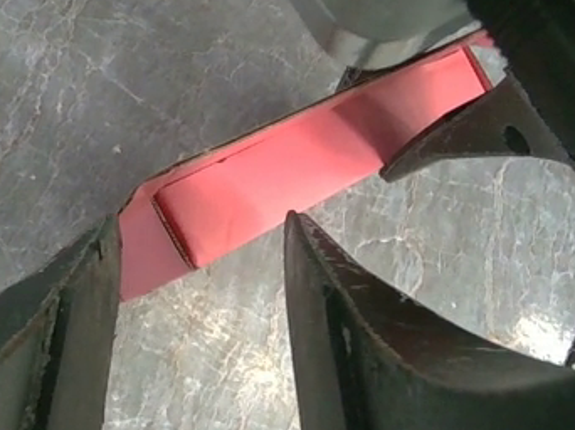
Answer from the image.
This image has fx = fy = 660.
Query: What's the depth of pixel 155,333 in this frame?
(A) 45.2 centimeters
(B) 24.4 centimeters
(C) 13.1 centimeters
Result: (B) 24.4 centimeters
Query: How far into the scene is pixel 296,140, counting from the camera?
(A) 19.2 centimeters
(B) 37.9 centimeters
Result: (A) 19.2 centimeters
Query: Tell me if pixel 412,116 is farther away than pixel 258,419.
(A) No
(B) Yes
Result: (A) No
